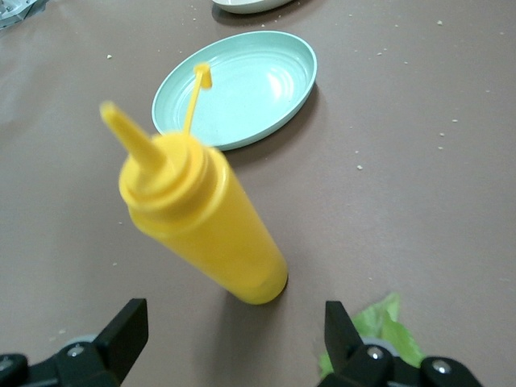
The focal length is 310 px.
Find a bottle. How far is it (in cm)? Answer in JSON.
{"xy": [210, 226], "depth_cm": 13.4}
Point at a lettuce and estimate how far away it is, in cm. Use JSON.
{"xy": [387, 330], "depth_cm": 19.3}
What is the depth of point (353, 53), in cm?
36.8
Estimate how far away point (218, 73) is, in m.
0.413
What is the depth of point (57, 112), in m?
0.489
